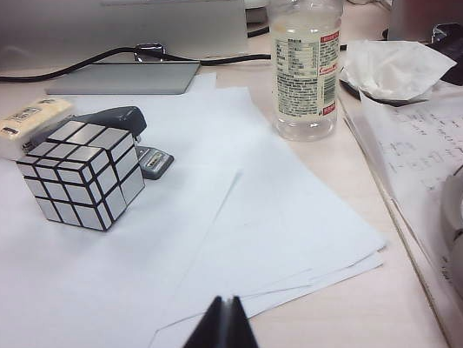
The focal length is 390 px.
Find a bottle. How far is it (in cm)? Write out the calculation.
Position in the image: (305, 9)
Edges: (272, 40), (338, 40)
Span in pixels = 338 − 272 = 66 px
Real span ≈ 5.7 cm
Depth = focal length × real span ÷ span in pixels = 390 × 5.7 ÷ 66 = 33.7 cm
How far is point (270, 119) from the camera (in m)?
0.426
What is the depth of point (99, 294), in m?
0.254
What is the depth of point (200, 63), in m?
0.556
